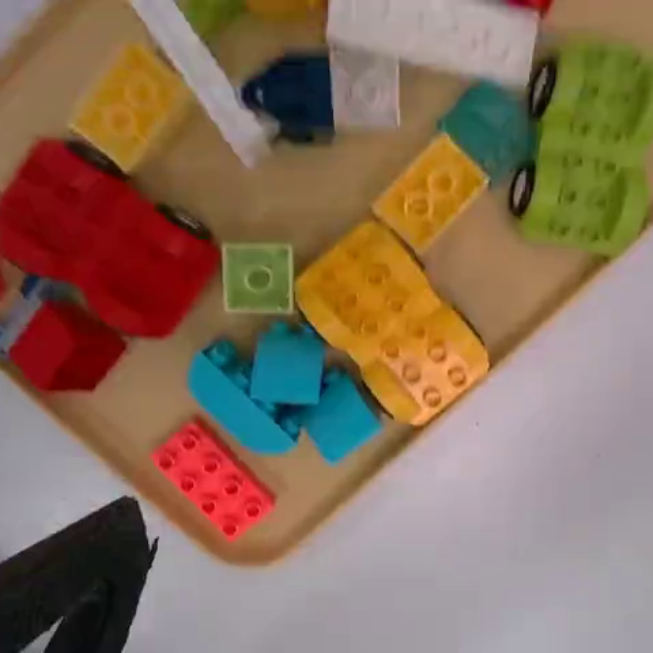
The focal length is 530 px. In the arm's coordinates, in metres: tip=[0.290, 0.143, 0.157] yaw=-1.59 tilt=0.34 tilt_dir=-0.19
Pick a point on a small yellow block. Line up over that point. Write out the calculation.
Small yellow block: pixel (430, 191)
Going straight down, the gripper lands at: (385, 359)
Gap right in the picture ≈ 0.021 m
Gap up in the picture ≈ 0.080 m
Picture right, in the arm's axes = (cos(yaw), sin(yaw)) = (cos(-1.59), sin(-1.59)) = (-0.019, -1.000)
Picture up, in the arm's axes = (-sin(yaw), cos(yaw)) = (1.000, -0.019)
Move = gap right × picture right + gap up × picture up = 0.021 × (-0.019, -1.000) + 0.080 × (1.000, -0.019) = (0.080, -0.023) m
Target = tip + move = (0.290, 0.143) + (0.080, -0.023) = (0.370, 0.120) m
Distance to move = √(0.080² + (-0.023)²) = 0.083 m
Lined up already (within 0.02 m)? 0.083 ≥ 0.02, so no
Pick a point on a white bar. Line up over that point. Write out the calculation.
White bar: pixel (433, 36)
Going straight down, the gripper lands at: (385, 359)
Gap right in the picture ≈ 0.023 m
Gap up in the picture ≈ 0.149 m
Picture right, in the arm's axes = (cos(yaw), sin(yaw)) = (cos(-1.59), sin(-1.59)) = (-0.019, -1.000)
Picture up, in the arm's axes = (-sin(yaw), cos(yaw)) = (1.000, -0.019)
Move = gap right × picture right + gap up × picture up = 0.023 × (-0.019, -1.000) + 0.149 × (1.000, -0.019) = (0.149, -0.026) m
Target = tip + move = (0.290, 0.143) + (0.149, -0.026) = (0.439, 0.117) m
Distance to move = √(0.149² + (-0.026)²) = 0.151 m
Lined up already (within 0.02 m)? 0.151 ≥ 0.02, so no
